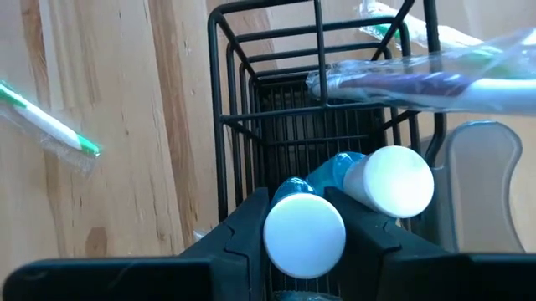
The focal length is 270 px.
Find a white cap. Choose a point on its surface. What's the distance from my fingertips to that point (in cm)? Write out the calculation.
Where the fingertips would meet: at (299, 196), depth ≈ 10.9 cm
White cap: at (304, 225), depth ≈ 7.1 cm
Ahead = object depth − fingertip depth = 7.1 − 10.9 = -3.8 cm
Right of the fingertips ≈ -0.2 cm
Down from the fingertips ≈ 0.1 cm
Straight-line distance = √(ahead² + right² + down²) = √((-3.8)² + (-0.2)² + 0.1²) = 3.8 cm
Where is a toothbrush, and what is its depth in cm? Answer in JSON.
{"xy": [27, 109], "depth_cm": 19.5}
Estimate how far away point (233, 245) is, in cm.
6.2
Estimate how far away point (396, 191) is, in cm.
7.6
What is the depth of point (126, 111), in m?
0.197
